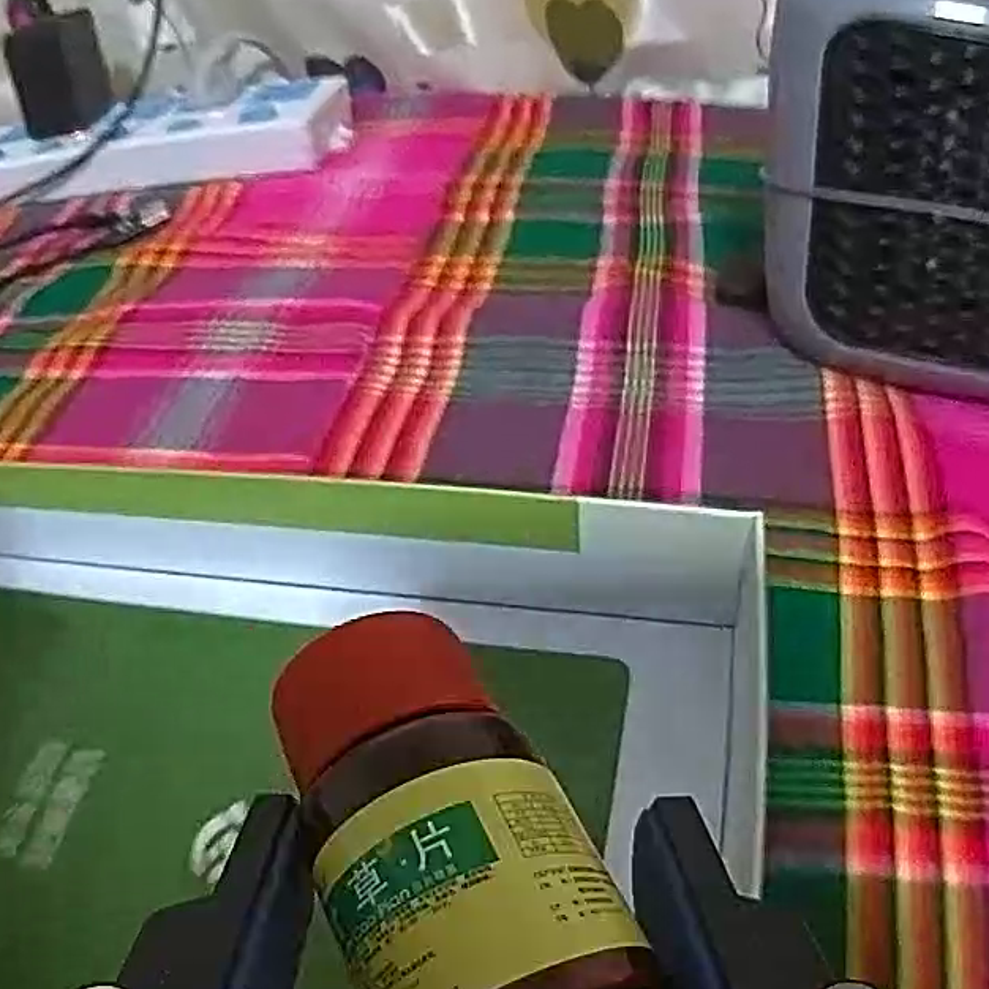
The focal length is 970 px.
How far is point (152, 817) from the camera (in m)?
0.190
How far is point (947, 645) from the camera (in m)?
0.203
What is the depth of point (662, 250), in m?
0.339
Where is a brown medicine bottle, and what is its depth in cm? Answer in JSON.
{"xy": [492, 948], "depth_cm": 8.6}
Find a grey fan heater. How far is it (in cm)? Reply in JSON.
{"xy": [966, 112], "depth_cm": 20.4}
